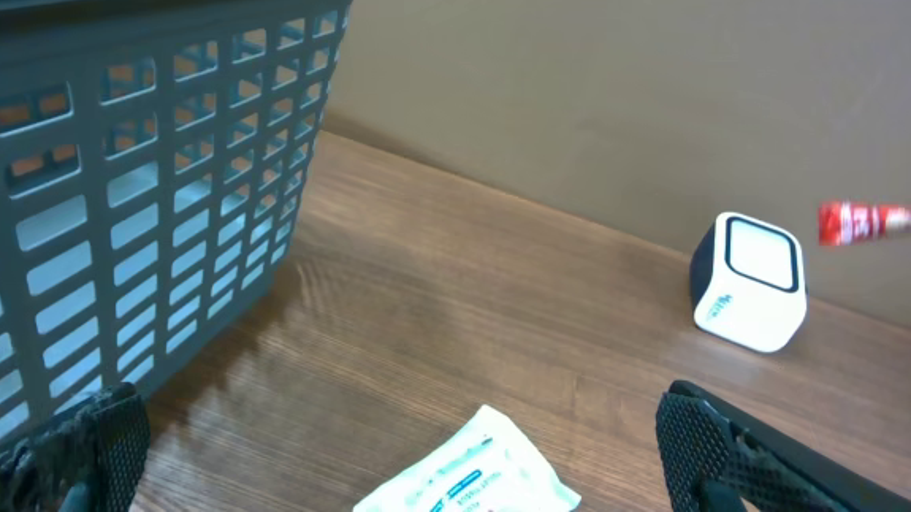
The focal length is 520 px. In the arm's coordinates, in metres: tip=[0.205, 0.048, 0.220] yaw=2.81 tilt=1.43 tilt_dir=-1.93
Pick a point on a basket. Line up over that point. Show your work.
Basket: pixel (113, 99)
Where the gripper would land: below the picture
Offset right in the picture ≈ -0.111 m
Offset up in the picture ≈ 0.130 m
Picture right, in the arm's axes = (cos(yaw), sin(yaw)) = (cos(2.81), sin(2.81)) = (-0.946, 0.326)
Picture up, in the arm's axes = (-sin(yaw), cos(yaw)) = (-0.326, -0.946)
Move = offset right × picture right + offset up × picture up = -0.111 × (-0.946, 0.326) + 0.130 × (-0.326, -0.946) = (0.063, -0.159) m
Goal = tip + move = (0.205, 0.048) + (0.063, -0.159) = (0.268, -0.111) m
Distance to move = √(0.063² + (-0.159)²) = 0.171 m
Lined up already (within 0.02 m)? 0.171 ≥ 0.02, so no
